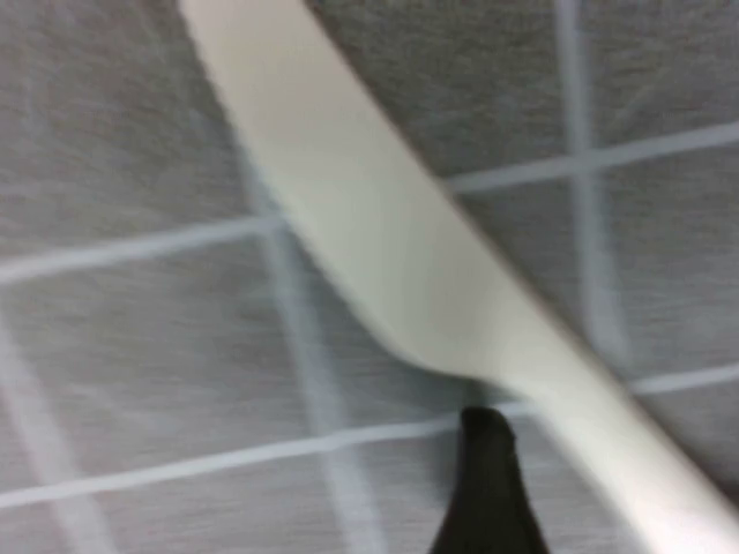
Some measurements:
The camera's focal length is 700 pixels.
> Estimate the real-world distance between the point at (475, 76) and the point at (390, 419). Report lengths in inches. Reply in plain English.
It's about 2.4 inches.
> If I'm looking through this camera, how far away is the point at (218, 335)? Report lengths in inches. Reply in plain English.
I'd estimate 4.8 inches.
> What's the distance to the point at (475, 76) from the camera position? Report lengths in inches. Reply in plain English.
4.4 inches or so.
